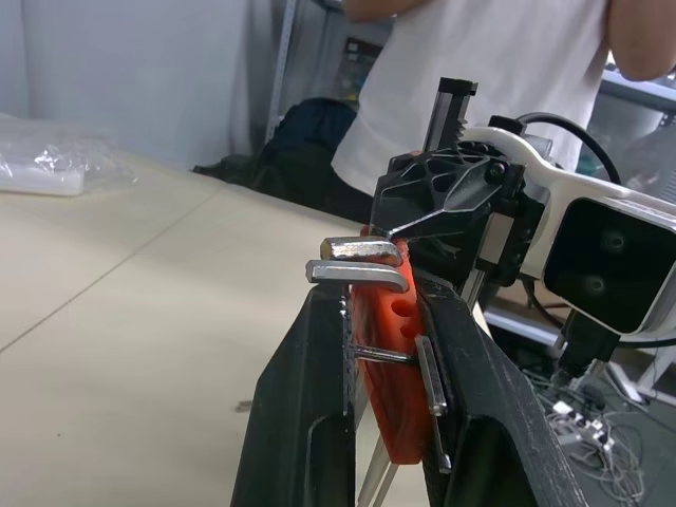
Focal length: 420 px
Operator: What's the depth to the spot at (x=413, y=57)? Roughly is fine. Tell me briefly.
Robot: I'd say 0.61 m.
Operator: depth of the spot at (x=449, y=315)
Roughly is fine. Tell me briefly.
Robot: It's 0.08 m away.
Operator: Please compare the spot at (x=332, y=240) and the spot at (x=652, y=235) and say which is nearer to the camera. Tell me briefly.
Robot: The spot at (x=332, y=240).
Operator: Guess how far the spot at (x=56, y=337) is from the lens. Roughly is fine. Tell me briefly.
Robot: Roughly 0.29 m from the viewpoint.
